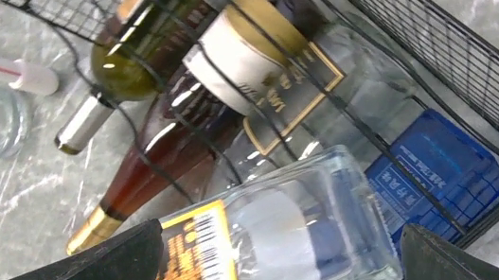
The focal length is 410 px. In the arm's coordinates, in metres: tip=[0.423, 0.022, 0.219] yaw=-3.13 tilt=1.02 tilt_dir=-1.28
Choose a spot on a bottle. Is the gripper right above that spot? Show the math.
Bottle: at (155, 40)
Going straight down, the gripper lands at: (311, 227)
Error right in the picture ≈ -0.189 m
Error up in the picture ≈ 0.158 m
Picture right, in the arm's axes = (cos(yaw), sin(yaw)) = (cos(-3.13), sin(-3.13)) = (-1.000, -0.012)
Picture up, in the arm's axes = (-sin(yaw), cos(yaw)) = (0.012, -1.000)
Move = error right × picture right + error up × picture up = -0.189 × (-1.000, -0.012) + 0.158 × (0.012, -1.000) = (0.191, -0.156) m
New position = tip + move = (0.423, 0.022) + (0.191, -0.156) = (0.614, -0.134) m
Distance to move = √(0.191² + (-0.156)²) = 0.247 m
Lined up (within 0.02 m)? 0.247 ≥ 0.02, so no
